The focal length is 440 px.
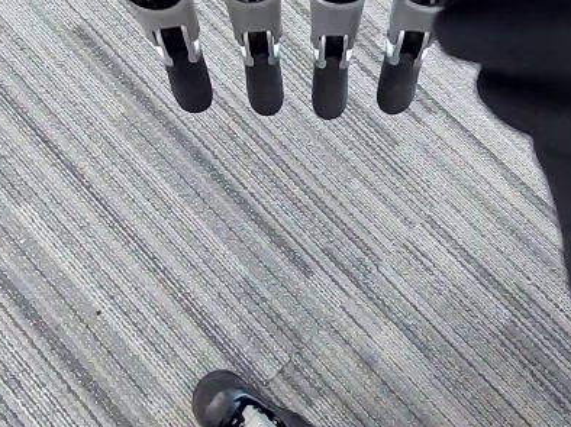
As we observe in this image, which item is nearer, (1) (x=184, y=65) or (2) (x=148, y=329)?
(1) (x=184, y=65)

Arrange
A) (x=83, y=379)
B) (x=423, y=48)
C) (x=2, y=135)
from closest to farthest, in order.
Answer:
(x=423, y=48)
(x=83, y=379)
(x=2, y=135)

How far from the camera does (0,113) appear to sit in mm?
533

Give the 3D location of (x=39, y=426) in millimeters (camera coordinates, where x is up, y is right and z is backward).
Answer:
(-206, -237, -460)

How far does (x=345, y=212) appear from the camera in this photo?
537 mm

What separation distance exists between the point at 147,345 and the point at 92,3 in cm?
43.5

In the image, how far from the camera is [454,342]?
50.7cm

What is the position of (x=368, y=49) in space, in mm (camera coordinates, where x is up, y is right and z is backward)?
(231, 118, -599)

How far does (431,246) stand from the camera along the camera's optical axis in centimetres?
53.4

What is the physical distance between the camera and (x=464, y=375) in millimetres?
499

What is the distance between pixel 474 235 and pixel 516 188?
93 millimetres

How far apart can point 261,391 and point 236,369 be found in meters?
0.035

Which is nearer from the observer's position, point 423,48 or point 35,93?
point 423,48

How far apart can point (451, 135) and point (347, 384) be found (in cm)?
34.2

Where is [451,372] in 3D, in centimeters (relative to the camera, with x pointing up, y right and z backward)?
(-18.0, 18.9, -49.9)

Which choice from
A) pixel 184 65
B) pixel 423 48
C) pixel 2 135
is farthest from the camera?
pixel 2 135

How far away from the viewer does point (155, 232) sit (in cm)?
51.3

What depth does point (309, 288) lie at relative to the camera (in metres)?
0.510

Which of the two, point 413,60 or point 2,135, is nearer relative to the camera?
point 413,60

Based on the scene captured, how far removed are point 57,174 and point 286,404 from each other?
0.362 metres

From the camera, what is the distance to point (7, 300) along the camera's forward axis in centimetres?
48.6

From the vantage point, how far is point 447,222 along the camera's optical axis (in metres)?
0.543

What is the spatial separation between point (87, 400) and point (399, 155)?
0.444m
